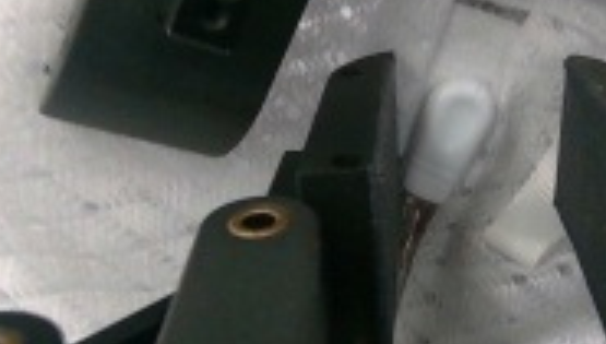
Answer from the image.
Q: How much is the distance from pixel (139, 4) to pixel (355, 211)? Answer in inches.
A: 1.7
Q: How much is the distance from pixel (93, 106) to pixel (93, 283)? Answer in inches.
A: 1.7
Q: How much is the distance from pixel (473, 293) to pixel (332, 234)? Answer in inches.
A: 1.9
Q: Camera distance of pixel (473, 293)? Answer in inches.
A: 4.5
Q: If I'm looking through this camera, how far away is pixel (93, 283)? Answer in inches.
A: 5.3
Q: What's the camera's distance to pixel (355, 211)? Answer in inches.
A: 2.9
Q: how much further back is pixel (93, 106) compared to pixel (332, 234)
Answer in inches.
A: 1.1
